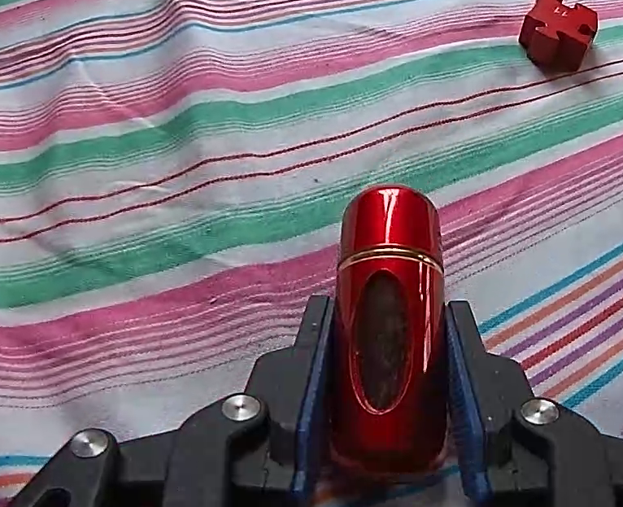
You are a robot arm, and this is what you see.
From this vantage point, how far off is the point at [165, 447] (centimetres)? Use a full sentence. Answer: From the viewpoint of this photo, the point at [165, 447] is 7.9 centimetres away.
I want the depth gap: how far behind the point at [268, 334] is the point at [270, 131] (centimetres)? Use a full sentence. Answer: Depth-wise, the point at [270, 131] exceeds the point at [268, 334] by 3.6 centimetres.
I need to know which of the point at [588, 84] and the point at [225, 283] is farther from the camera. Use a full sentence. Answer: Of the point at [588, 84] and the point at [225, 283], the one with the larger depth is the point at [588, 84].
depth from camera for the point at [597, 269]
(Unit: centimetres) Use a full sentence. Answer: From the lens, the point at [597, 269] is about 13.4 centimetres away.
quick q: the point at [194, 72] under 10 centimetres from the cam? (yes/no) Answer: no
